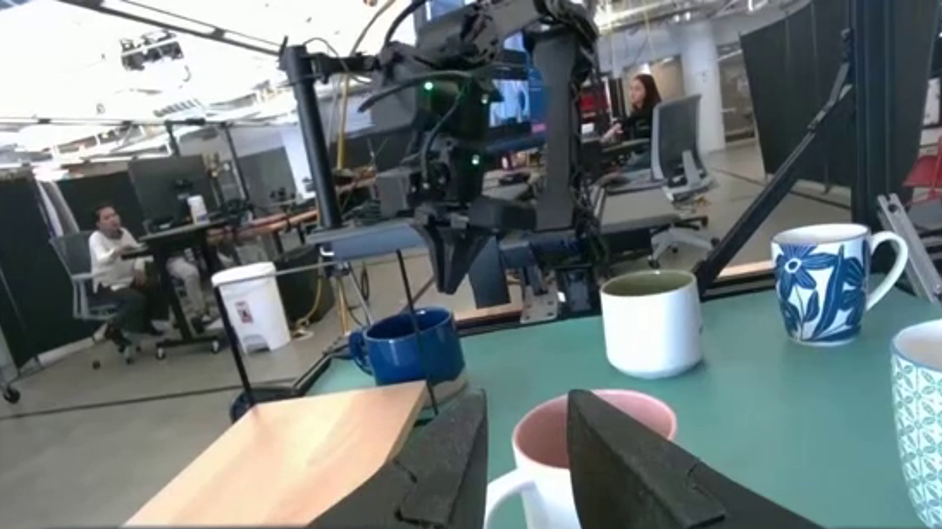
(1) For the blue-rimmed mug at <822, 252> to end up at the blue mug at <386, 345>, does it shift right or left?
A: right B: left
Solution: B
(2) Which vertical direction in the frame gets the blue mug at <386, 345> over to the blue-rimmed mug at <822, 252>?
A: down B: up
Solution: B
(3) With an aperture of 2.3 in, is the gripper too narrow for the white mug at <650, 298>?
A: Yes B: No
Solution: A
(4) State which way the white mug at <650, 298> must move sideways for it to be horizontally centred in the photo.
A: left B: right
Solution: A
